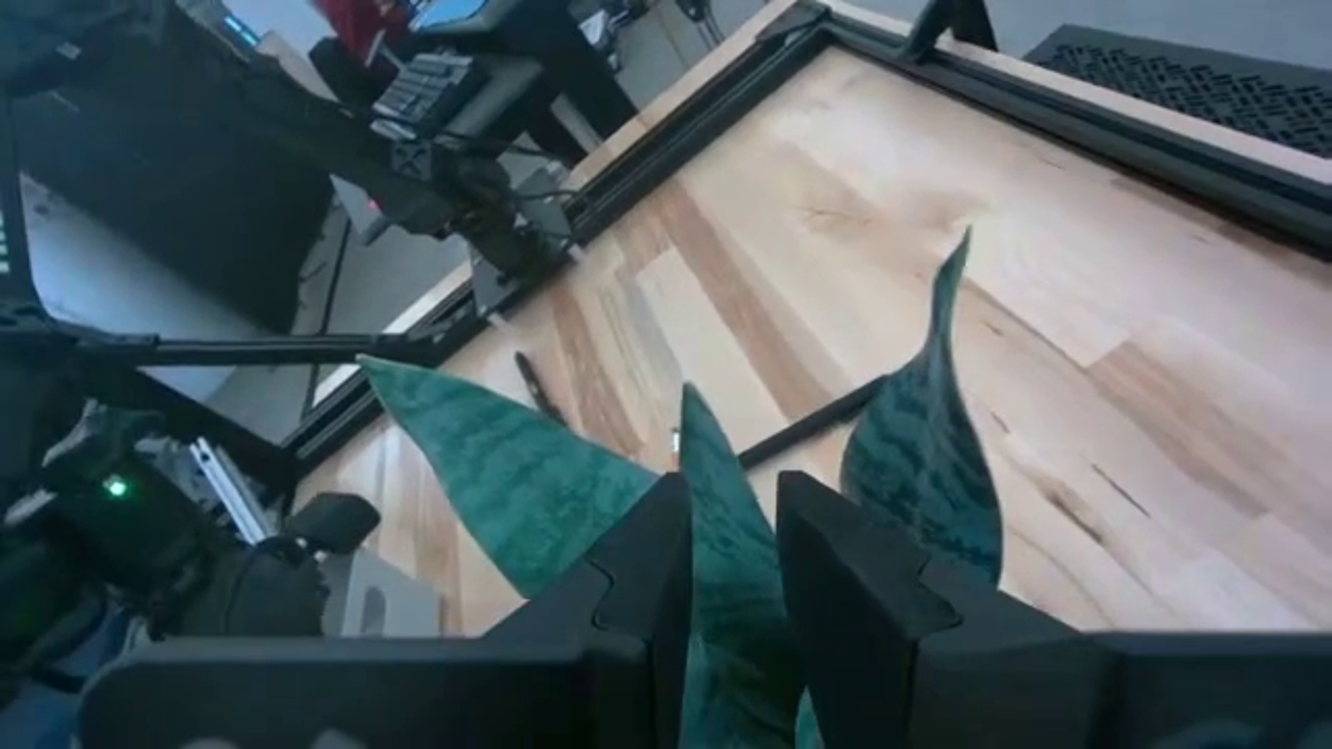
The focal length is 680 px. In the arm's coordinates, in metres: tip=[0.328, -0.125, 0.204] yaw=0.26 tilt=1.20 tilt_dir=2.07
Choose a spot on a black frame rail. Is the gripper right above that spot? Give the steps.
Black frame rail: pixel (1256, 194)
Spot straight below the gripper: below the picture
Gap right in the picture ≈ 0.182 m
Gap up in the picture ≈ 0.209 m
Picture right, in the arm's axes = (cos(yaw), sin(yaw)) = (cos(0.26), sin(0.26)) = (0.966, 0.257)
Picture up, in the arm's axes = (-sin(yaw), cos(yaw)) = (-0.257, 0.966)
Move = gap right · picture right + gap up · picture up = 0.182 · (0.966, 0.257) + 0.209 · (-0.257, 0.966) = (0.122, 0.249) m
Goal = tip + move = (0.328, -0.125) + (0.122, 0.249) = (0.450, 0.124) m
Length of the move = √(0.122² + 0.249²) = 0.277 m
Lined up (within 0.02 m)? 0.277 ≥ 0.02, so no
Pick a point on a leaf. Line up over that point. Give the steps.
Leaf: pixel (544, 487)
Spot straight below the gripper: below the picture
Gap right in the picture ≈ -0.058 m
Gap up in the picture ≈ 0.032 m
Picture right, in the arm's axes = (cos(yaw), sin(yaw)) = (cos(0.26), sin(0.26)) = (0.966, 0.257)
Picture up, in the arm's axes = (-sin(yaw), cos(yaw)) = (-0.257, 0.966)
Move = gap right · picture right + gap up · picture up = -0.058 · (0.966, 0.257) + 0.032 · (-0.257, 0.966) = (-0.064, 0.016) m
Goal = tip + move = (0.328, -0.125) + (-0.064, 0.016) = (0.264, -0.109) m
Length of the move = √((-0.064)² + 0.016²) = 0.066 m
Already lined up (within 0.02 m)? 0.066 ≥ 0.02, so no
